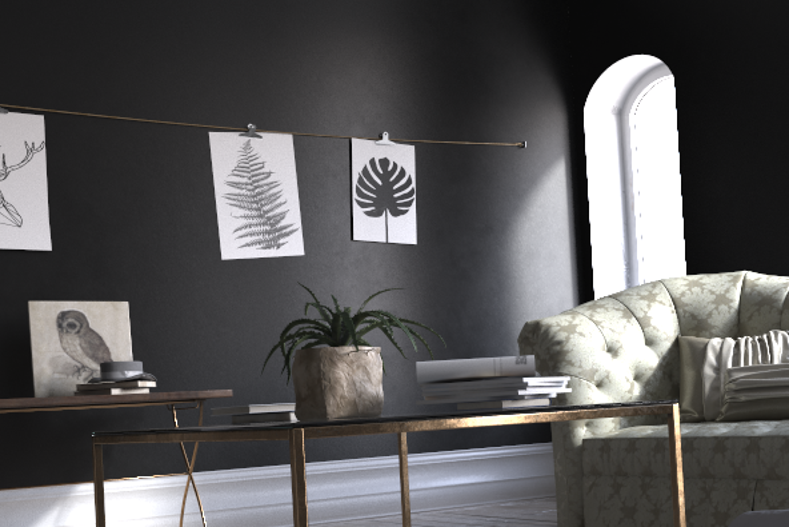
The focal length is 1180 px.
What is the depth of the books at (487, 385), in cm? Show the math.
Edge pixels: (424, 386), (568, 383)
Real size ~ 39.8 cm
Size in the image = sqrt((568 - 424)**2 + (386 - 383)**2) = 144 px
Distance from the camera = focal length * real size / size in the image = 1180 * 39.8 / 144 = 326.1 cm
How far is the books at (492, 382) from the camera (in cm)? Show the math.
Edge pixels: (431, 382), (569, 381)
Real size ~ 37.9 cm
Size in the image = sqrt((569 - 431)**2 + (382 - 381)**2) = 138 px
Distance from the camera = focal length * real size / size in the image = 1180 * 37.9 / 138 = 324.1 cm
